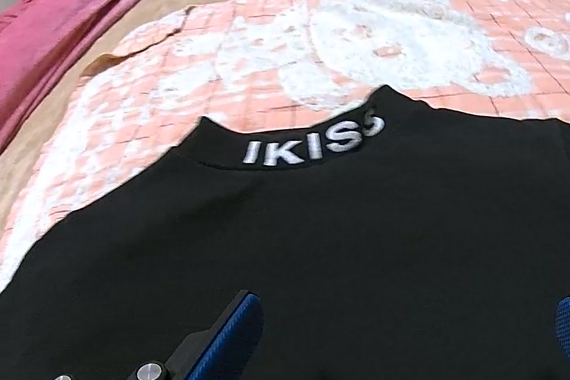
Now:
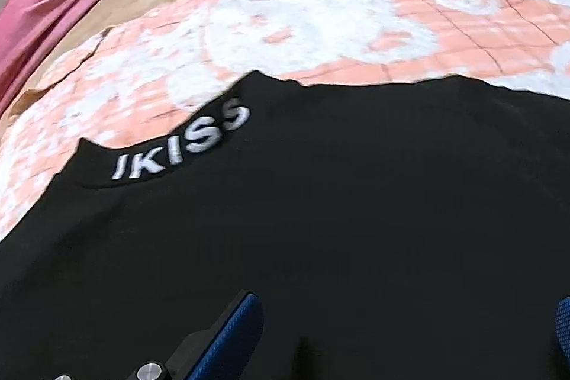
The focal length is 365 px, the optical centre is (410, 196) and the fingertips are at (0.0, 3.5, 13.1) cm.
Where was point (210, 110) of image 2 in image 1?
[353, 116]
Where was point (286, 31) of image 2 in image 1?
[396, 48]
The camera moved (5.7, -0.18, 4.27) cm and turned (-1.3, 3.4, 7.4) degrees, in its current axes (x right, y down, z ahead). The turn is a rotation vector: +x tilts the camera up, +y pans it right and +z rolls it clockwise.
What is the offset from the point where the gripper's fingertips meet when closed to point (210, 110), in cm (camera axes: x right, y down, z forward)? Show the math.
Match in image 1: (353, 116)
Lens distortion: too large to triangulate
Depth ≈ 18.2 cm
Right of the camera ≈ -11.4 cm
Down from the camera ≈ -4.9 cm
From the fingertips = (right, down, depth) − fingertips = (-11.4, -4.9, 18.2) − (0.0, 3.5, 13.1) = (-11.4, -8.4, 5.1) cm
If I closed now, would that point be between the fingertips? no
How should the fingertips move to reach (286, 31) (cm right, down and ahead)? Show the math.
Match in image 1: (396, 48)
Lens distortion: too large to triangulate
Depth ≈ 28.5 cm
Right of the camera ≈ -10.9 cm
Down from the camera ≈ -14.5 cm
From the fingertips = (right, down, depth) − fingertips = (-10.9, -14.5, 28.5) − (0.0, 3.5, 13.1) = (-10.9, -18.0, 15.4) cm
If I closed now, would that point be between the fingertips? no
